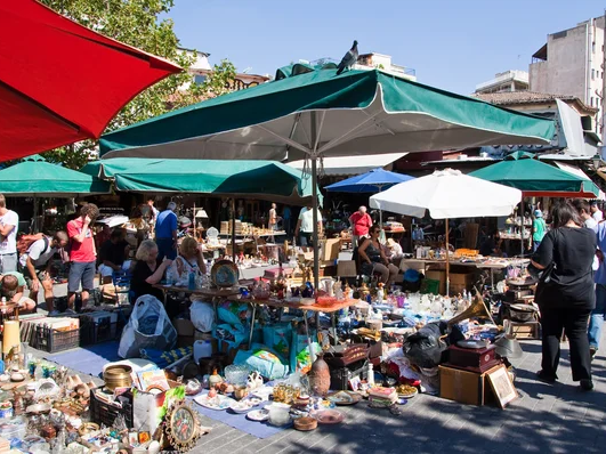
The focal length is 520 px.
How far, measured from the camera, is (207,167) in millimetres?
7773

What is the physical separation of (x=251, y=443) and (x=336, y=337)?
78.9 inches

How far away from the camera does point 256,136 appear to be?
6403mm

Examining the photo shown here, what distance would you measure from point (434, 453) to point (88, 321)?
4.78 m

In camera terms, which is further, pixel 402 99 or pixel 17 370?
pixel 17 370

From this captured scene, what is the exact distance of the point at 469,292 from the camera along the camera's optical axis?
8829 millimetres

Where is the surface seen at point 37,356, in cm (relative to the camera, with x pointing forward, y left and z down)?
(627, 316, 154)

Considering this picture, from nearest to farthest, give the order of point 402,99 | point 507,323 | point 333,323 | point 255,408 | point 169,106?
point 402,99 → point 255,408 → point 333,323 → point 507,323 → point 169,106

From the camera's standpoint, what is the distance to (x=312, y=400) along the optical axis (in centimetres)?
466

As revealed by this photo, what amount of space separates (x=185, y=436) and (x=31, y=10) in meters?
3.06

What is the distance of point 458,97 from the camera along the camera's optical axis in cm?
416

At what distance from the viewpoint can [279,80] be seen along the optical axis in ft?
16.7

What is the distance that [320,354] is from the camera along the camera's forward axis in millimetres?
5185

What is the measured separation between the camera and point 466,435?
4066 millimetres

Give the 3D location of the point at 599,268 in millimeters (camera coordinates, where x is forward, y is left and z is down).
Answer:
(6007, -3478, 488)

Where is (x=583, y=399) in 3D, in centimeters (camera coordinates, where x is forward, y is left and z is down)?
(476, -260, 160)

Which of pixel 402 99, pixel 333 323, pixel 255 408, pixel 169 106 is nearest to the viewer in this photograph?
pixel 402 99

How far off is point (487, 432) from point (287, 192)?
13.2ft

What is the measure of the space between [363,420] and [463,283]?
532 centimetres

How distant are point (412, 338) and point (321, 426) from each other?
1367mm

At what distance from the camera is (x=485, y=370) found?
471 cm

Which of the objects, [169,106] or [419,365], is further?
[169,106]

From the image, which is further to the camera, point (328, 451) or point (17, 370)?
point (17, 370)
